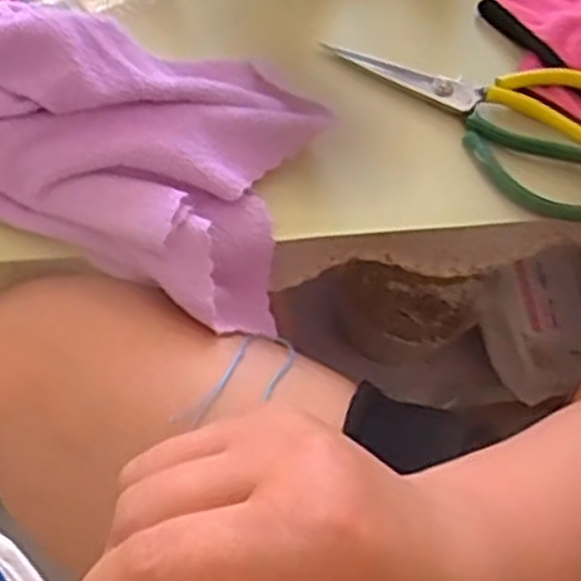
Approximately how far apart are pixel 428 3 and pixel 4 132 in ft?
1.106

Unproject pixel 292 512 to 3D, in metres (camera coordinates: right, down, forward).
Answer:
(0.000, 0.052, 0.206)

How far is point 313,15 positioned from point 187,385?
34.1 cm

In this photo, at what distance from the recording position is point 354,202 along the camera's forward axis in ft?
1.594

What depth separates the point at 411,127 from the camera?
515 millimetres

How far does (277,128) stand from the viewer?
0.469 meters

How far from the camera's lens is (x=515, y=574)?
0.253 metres

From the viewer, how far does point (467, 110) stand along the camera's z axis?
0.519m

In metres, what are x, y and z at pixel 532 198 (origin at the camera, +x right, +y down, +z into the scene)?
(0.144, -0.056, 0.492)

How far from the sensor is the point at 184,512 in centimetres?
21.3

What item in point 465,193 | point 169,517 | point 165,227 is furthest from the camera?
point 465,193

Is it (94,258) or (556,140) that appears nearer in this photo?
(94,258)

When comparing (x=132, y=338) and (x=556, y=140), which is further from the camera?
(x=556, y=140)

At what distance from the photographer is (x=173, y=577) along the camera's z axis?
19.9 centimetres

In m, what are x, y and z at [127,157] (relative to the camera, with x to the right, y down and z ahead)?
(-0.089, -0.072, 0.435)

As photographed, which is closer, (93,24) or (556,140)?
(93,24)

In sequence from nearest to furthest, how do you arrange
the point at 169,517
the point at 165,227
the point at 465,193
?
1. the point at 169,517
2. the point at 165,227
3. the point at 465,193

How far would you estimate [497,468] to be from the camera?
0.967 feet

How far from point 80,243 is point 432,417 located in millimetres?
218

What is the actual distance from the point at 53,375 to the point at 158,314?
0.203 feet

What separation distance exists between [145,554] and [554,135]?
1.313 feet

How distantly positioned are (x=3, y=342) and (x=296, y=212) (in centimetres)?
17.6

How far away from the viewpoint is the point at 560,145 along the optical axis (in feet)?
1.662
